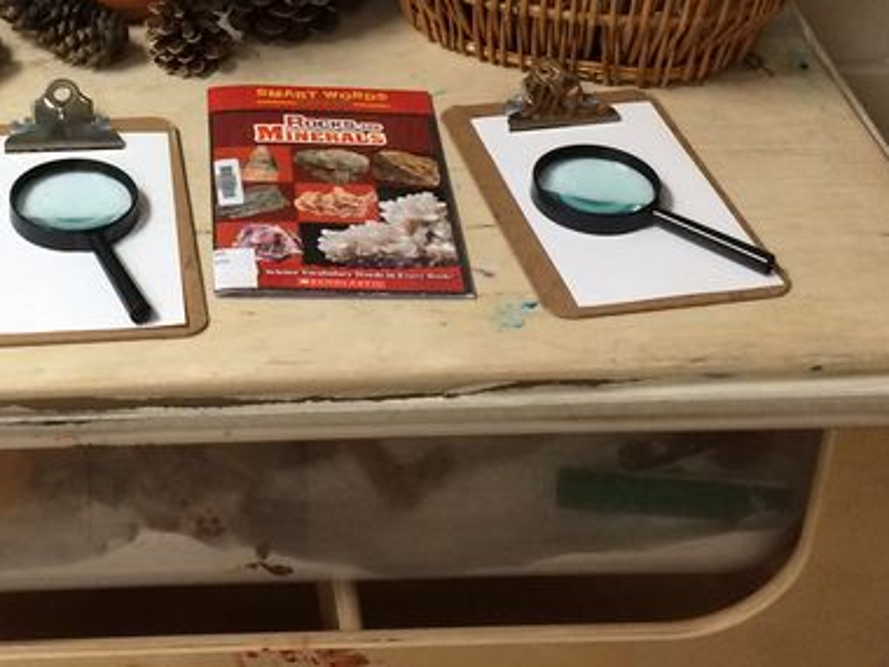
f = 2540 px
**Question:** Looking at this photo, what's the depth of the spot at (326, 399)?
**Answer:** 4.9 ft

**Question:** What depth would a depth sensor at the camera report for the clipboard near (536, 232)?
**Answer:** 5.2 ft

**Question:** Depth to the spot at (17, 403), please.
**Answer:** 4.9 ft

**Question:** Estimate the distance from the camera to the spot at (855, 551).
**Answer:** 5.2 ft

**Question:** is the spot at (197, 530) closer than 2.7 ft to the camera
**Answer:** no

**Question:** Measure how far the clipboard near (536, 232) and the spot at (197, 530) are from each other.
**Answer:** 0.9 ft

